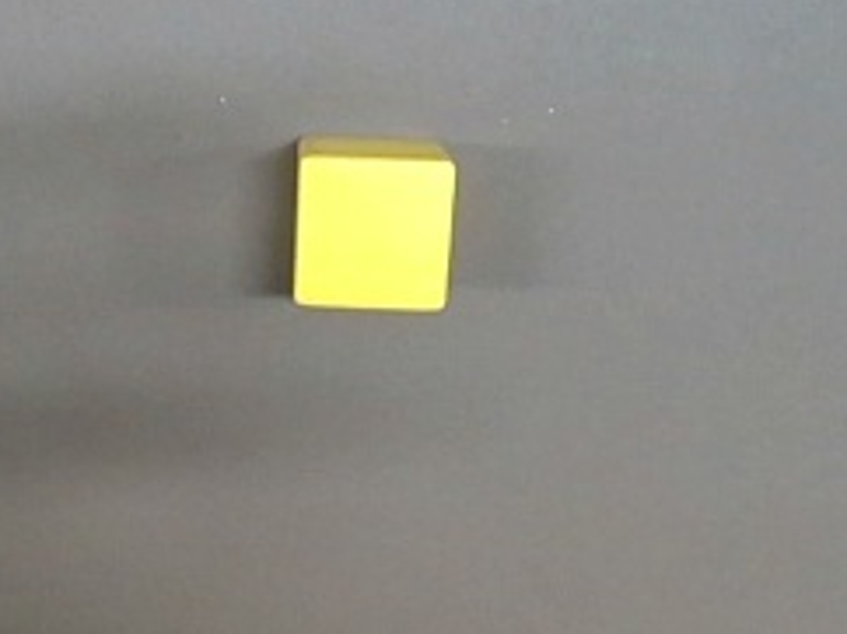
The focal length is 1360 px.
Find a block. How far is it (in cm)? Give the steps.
Location: (376, 229)
Opposite edges: (371, 311), (377, 143)
Span in pixels = √((377 - 371)² + (311 - 143)²) = 168 px
Actual span ≈ 5.5 cm
Depth = focal length × actual span / span in pixels = 1360 × 5.5 / 168 = 44.5 cm
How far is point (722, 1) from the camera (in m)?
0.463
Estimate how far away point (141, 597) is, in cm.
52.8
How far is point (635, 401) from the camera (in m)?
0.505
